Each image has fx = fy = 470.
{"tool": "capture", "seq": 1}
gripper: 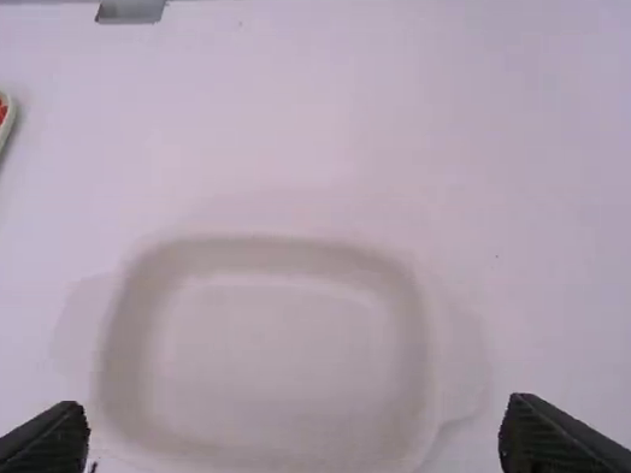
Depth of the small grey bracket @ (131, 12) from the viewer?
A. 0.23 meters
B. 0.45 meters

B

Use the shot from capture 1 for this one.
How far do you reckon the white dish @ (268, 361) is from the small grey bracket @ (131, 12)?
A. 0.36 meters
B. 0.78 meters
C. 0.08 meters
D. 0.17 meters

A

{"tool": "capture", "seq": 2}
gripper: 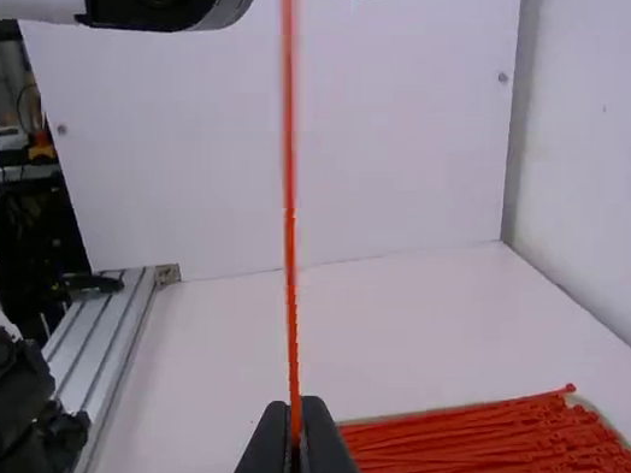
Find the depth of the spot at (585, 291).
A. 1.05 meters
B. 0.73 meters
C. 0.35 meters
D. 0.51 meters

B

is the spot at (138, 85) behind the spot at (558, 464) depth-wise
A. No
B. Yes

B

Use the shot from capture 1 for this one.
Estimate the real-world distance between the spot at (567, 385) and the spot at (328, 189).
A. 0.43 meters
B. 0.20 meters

B

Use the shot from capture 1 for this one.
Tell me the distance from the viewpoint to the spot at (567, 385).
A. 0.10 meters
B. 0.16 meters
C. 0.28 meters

C

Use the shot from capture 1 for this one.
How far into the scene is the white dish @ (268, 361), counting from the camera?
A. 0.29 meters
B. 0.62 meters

A

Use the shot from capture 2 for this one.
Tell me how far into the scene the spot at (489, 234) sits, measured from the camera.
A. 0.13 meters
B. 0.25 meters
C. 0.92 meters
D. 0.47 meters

C

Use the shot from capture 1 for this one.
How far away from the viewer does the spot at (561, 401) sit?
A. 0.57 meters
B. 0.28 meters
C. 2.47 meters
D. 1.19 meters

B

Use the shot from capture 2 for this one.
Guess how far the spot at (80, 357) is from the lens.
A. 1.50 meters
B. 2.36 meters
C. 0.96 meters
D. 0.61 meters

D

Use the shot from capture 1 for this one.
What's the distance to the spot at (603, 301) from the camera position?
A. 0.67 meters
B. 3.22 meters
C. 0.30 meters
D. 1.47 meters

C

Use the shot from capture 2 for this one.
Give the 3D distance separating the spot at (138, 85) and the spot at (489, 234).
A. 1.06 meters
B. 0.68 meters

B

